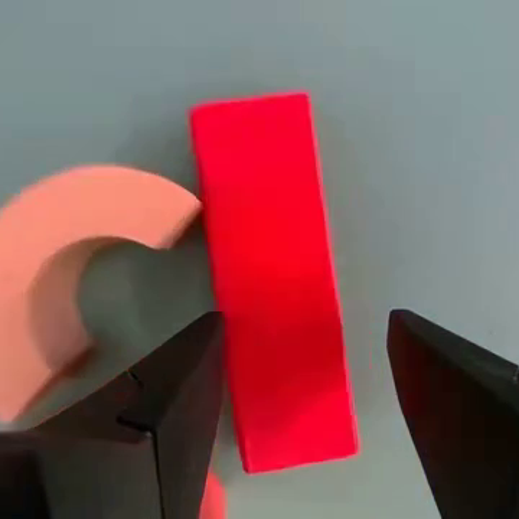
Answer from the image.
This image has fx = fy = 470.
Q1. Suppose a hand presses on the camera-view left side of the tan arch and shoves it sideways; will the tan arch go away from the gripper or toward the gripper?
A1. toward the gripper

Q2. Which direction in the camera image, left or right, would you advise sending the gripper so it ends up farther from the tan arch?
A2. right

